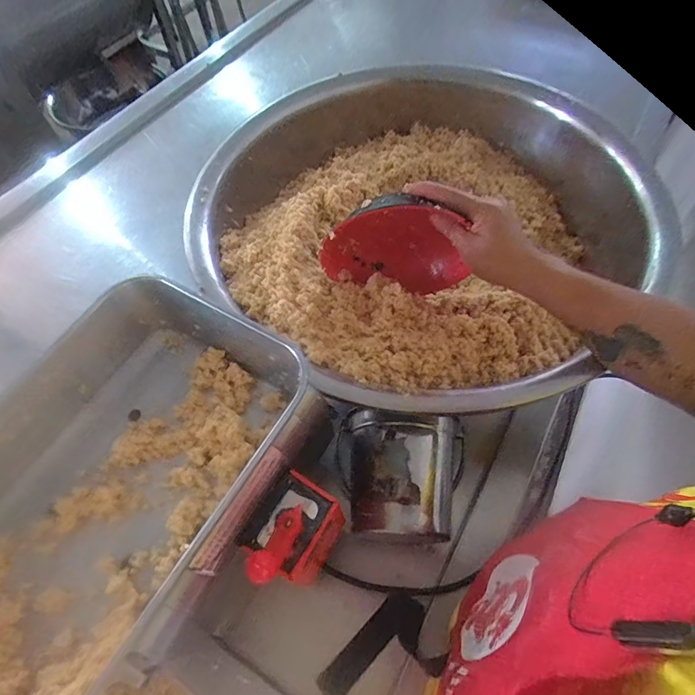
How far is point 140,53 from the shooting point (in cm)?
223.7

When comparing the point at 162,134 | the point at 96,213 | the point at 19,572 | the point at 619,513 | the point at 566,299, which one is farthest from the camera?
the point at 162,134

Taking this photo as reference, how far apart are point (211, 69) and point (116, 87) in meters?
1.620

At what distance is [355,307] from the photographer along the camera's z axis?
50.5 centimetres

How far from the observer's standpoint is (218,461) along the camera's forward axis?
1.119ft

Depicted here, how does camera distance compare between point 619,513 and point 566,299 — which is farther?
point 566,299

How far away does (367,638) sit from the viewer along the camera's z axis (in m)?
0.483

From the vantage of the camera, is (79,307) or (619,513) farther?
(79,307)

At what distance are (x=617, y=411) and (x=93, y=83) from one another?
2.684 metres

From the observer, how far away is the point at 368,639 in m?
0.483

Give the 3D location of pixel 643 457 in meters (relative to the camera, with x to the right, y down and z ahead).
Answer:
(0.584, 0.217, 0.859)

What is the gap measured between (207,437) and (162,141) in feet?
2.816

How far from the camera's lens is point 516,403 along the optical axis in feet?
1.387

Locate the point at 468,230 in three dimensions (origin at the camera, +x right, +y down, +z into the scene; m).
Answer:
(0.116, -0.112, 0.417)

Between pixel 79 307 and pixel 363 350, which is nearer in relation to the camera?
pixel 363 350

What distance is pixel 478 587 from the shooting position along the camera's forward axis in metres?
0.388

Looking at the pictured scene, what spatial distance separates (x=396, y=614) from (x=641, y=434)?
63.7 centimetres

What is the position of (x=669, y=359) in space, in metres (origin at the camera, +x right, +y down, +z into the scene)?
(0.290, 0.011, 0.392)

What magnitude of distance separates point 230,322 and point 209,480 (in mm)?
128

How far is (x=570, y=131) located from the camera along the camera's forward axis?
2.320 feet

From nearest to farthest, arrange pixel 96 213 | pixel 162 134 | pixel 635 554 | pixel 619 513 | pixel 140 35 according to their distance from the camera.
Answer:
pixel 635 554, pixel 619 513, pixel 96 213, pixel 162 134, pixel 140 35

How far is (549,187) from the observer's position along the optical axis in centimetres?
73.9

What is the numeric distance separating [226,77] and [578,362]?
48.90 inches
